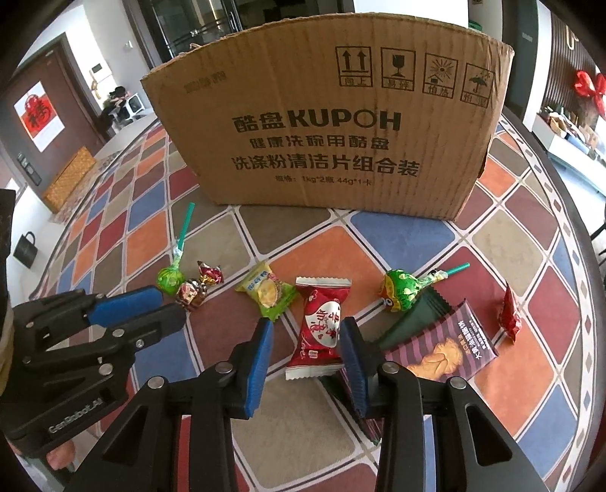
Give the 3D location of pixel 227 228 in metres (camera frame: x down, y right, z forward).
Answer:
(-0.030, -0.072, 0.204)

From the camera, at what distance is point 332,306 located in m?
0.13

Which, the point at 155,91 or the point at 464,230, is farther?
the point at 464,230

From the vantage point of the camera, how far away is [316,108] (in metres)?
0.11

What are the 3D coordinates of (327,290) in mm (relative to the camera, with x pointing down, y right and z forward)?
(18, 13, 140)

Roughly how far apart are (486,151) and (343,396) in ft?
0.55

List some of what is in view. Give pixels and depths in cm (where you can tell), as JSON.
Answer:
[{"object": "small red candy", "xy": [509, 312]}, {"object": "dark green sachet", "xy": [412, 320], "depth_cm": 12.6}, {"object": "purple biscuit packet", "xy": [447, 347], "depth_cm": 10.6}, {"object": "red candy packet", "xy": [320, 333], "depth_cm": 12.6}, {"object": "tablecloth", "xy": [503, 242], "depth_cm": 14.8}, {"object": "yellow-green packet", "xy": [267, 293], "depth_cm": 14.7}]

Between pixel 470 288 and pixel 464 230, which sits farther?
pixel 464 230

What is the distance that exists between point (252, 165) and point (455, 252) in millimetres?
168

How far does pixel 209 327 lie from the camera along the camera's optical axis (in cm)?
15.7

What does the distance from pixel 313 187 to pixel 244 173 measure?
5.6 centimetres

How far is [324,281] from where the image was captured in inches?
5.71

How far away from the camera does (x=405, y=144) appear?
11.6cm

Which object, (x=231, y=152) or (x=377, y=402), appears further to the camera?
(x=231, y=152)

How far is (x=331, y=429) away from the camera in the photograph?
4.36 inches

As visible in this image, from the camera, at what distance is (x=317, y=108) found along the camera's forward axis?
109 mm

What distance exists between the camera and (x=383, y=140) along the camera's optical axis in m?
0.12

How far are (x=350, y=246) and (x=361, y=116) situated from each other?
9.3 centimetres
